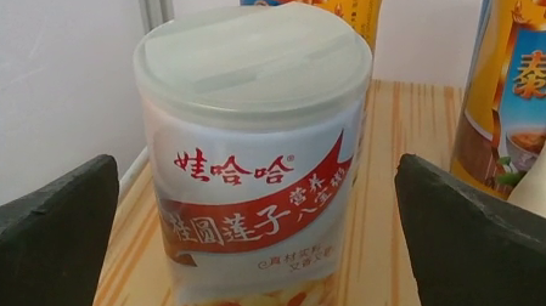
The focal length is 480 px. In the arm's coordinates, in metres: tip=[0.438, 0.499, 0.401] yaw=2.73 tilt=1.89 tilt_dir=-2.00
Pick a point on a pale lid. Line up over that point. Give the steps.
Pale lid: pixel (285, 64)
Going straight down, the gripper lands at: (256, 166)
Gap right in the image ≈ 0.008 m
Gap up in the image ≈ -0.006 m (measured in the arm's xy plane; from this camera angle, the point appears above the landing spot)
Image right, in the arm's axes = (cos(yaw), sin(yaw)) = (cos(2.73), sin(2.73)) = (-0.916, 0.400)
Image up, in the arm's axes = (-sin(yaw), cos(yaw)) = (-0.400, -0.916)
Move = gap right × image right + gap up × image up = 0.008 × (-0.916, 0.400) + (-0.006) × (-0.400, -0.916) = (-0.005, 0.009) m
New position = tip + move = (0.438, 0.499) + (-0.005, 0.009) = (0.433, 0.508) m
Distance to move = √((-0.005)² + 0.009²) = 0.010 m
Lined up before the move (within 0.02 m)? 0.010 < 0.02, so yes
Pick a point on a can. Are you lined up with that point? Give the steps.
Can: pixel (252, 91)
Going straight down, the gripper lands at: (256, 166)
Gap right in the image ≈ 0.000 m
Gap up in the image ≈ -0.017 m (measured in the arm's xy plane; from this camera angle, the point appears above the landing spot)
Image right, in the arm's axes = (cos(yaw), sin(yaw)) = (cos(2.73), sin(2.73)) = (-0.916, 0.400)
Image up, in the arm's axes = (-sin(yaw), cos(yaw)) = (-0.400, -0.916)
Move = gap right × image right + gap up × image up = 0.000 × (-0.916, 0.400) + (-0.017) × (-0.400, -0.916) = (0.007, 0.016) m
New position = tip + move = (0.438, 0.499) + (0.007, 0.016) = (0.445, 0.515) m
Distance to move = √(0.007² + 0.016²) = 0.017 m
Lined up (within 0.02 m)? 0.017 < 0.02, so yes
